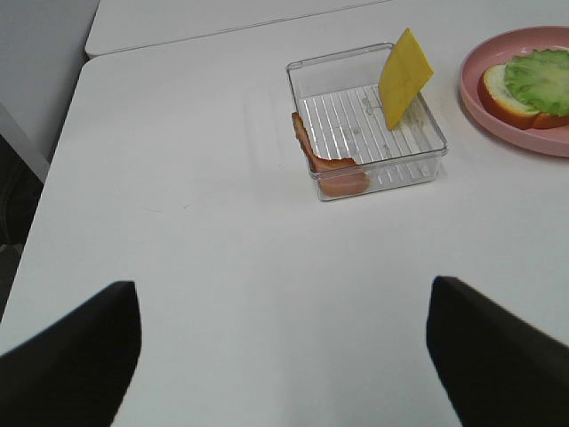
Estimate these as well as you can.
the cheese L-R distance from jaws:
Right: 14.0 centimetres
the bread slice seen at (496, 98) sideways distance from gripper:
Right: 23.5 centimetres
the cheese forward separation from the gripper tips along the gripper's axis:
39.4 centimetres
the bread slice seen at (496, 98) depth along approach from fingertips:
37.7 centimetres
